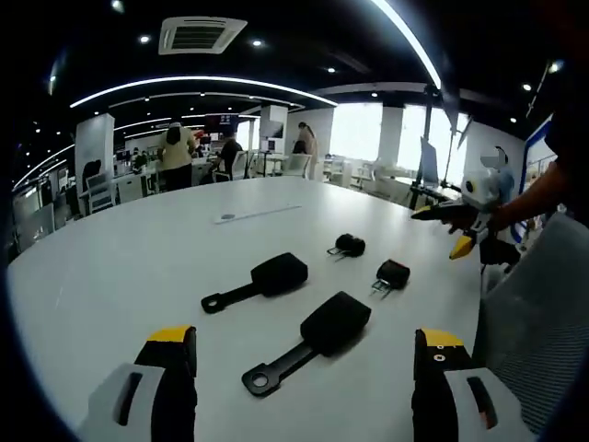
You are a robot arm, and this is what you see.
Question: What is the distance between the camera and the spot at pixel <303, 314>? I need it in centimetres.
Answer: 22.7 cm

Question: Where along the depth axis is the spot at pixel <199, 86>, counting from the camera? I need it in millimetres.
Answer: 3047 mm

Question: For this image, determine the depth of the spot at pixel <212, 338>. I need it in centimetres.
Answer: 17.7 cm

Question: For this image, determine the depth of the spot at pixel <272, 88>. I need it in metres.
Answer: 3.869 m

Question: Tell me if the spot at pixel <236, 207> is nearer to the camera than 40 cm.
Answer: no

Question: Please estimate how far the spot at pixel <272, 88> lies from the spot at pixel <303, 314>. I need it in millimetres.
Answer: 5361 mm

